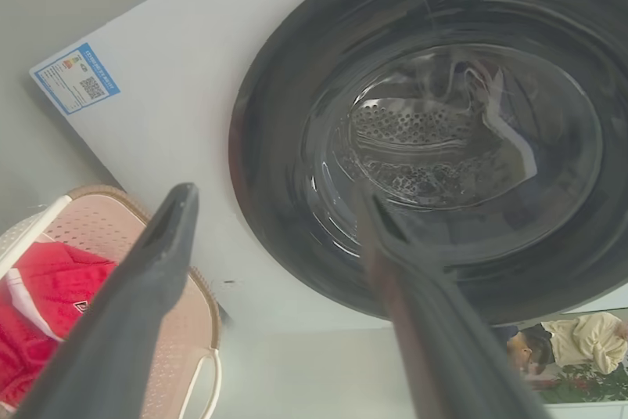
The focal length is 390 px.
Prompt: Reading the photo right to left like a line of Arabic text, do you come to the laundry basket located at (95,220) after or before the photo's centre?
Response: after

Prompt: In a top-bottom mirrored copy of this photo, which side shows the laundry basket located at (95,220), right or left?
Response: left

